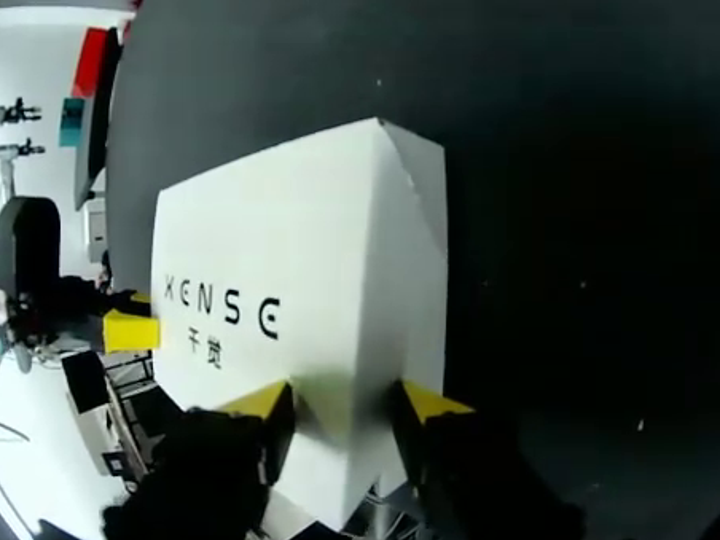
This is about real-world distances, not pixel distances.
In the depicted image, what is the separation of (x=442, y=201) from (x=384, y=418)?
0.262ft

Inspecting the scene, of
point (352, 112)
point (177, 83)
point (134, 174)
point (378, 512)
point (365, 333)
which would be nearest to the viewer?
point (365, 333)

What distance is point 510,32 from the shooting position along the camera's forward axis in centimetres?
9.6

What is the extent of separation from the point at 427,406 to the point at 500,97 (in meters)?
0.110

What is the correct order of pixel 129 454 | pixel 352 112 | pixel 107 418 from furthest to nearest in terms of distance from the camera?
1. pixel 107 418
2. pixel 129 454
3. pixel 352 112

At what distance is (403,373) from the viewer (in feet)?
0.352

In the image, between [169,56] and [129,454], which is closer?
[169,56]

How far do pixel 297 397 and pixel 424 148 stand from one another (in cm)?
9.9

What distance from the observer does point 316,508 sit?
101 millimetres

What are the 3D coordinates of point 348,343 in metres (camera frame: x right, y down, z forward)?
(-0.003, 0.021, 0.096)

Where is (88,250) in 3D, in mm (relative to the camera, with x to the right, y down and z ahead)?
(-2202, -131, 2054)

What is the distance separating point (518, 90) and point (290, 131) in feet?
0.413

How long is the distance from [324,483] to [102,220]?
2873mm

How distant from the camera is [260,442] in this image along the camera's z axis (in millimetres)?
72

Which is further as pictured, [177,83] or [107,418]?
[107,418]

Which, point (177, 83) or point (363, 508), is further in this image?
point (363, 508)

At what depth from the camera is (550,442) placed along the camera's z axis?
108 mm

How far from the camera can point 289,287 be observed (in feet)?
0.365

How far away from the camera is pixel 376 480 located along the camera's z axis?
0.348 ft

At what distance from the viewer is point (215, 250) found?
14.5 centimetres

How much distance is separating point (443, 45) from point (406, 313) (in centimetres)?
11.0

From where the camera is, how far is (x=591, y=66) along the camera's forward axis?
81 millimetres

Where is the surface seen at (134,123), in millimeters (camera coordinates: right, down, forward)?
(-358, -233, 406)
